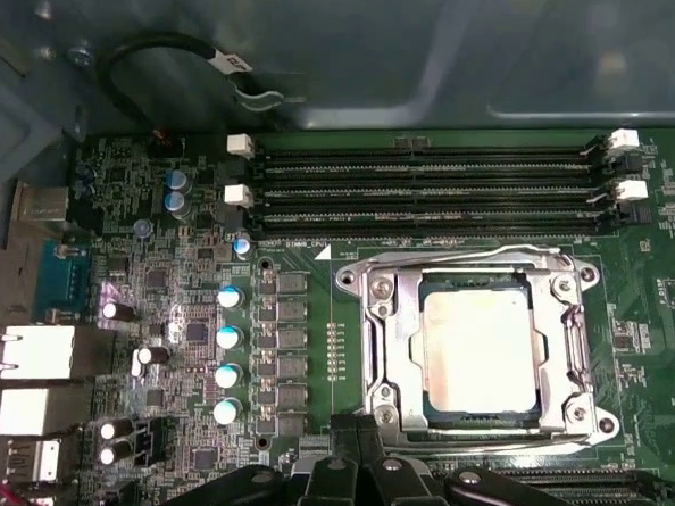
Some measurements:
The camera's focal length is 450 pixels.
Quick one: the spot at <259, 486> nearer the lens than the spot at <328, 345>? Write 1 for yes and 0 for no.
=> 1
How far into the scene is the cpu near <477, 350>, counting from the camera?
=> 6.4 inches
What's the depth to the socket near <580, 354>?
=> 6.6 inches
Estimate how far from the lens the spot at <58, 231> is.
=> 6.7 inches
